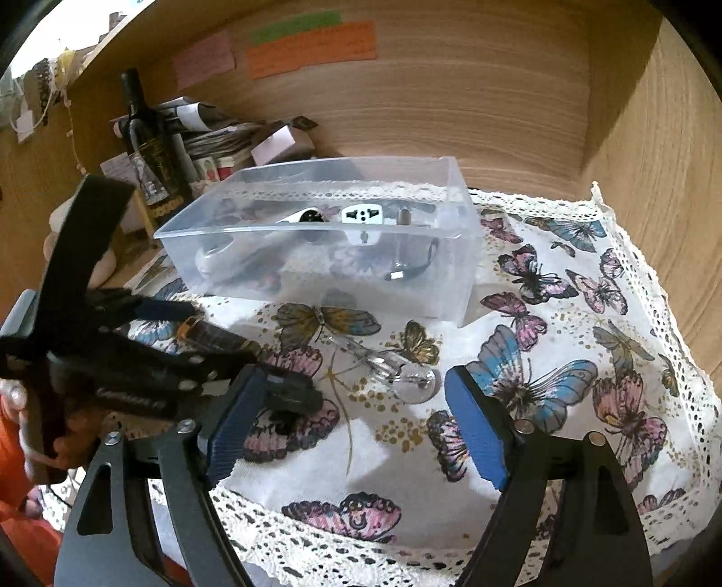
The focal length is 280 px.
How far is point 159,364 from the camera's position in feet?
0.352

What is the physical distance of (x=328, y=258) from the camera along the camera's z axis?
0.578ft

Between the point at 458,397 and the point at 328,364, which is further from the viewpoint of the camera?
the point at 328,364

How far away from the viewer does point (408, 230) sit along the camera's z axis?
14.7cm

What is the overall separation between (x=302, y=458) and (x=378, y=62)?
17.63 inches

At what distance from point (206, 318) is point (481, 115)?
16.52 inches

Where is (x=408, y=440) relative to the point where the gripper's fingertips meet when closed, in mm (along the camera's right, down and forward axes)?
(28, 38, 3)

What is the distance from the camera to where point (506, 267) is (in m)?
0.224

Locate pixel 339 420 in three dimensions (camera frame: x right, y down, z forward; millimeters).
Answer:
(-8, 68, 146)

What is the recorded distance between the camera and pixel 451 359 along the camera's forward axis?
6.59 inches

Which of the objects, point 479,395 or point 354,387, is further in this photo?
point 354,387

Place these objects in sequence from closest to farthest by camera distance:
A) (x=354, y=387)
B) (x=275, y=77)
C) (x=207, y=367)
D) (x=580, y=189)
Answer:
(x=207, y=367)
(x=354, y=387)
(x=580, y=189)
(x=275, y=77)

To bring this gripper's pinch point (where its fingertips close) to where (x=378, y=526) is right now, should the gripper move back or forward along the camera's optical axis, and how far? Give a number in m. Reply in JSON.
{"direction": "back", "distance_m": 0.031}

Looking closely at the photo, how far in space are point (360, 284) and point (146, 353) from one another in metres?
0.137

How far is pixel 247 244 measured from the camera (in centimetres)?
18.2

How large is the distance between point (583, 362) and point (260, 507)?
0.207 meters

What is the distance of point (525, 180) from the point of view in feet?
1.115

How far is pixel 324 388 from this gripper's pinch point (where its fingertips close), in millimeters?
42

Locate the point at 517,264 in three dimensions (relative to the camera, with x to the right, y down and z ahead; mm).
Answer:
(153, -32, 226)

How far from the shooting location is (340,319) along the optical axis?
0.658 feet

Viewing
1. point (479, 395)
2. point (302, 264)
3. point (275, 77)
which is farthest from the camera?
point (275, 77)

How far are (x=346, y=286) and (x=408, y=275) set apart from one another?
0.044m

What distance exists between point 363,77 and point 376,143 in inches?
4.27

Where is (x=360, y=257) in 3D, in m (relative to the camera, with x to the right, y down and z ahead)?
(0.004, -0.026, 0.170)

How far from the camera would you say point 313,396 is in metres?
0.141

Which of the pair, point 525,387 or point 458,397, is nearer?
point 458,397

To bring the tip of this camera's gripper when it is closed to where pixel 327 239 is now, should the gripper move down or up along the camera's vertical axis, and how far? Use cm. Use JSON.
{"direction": "up", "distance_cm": 7.3}
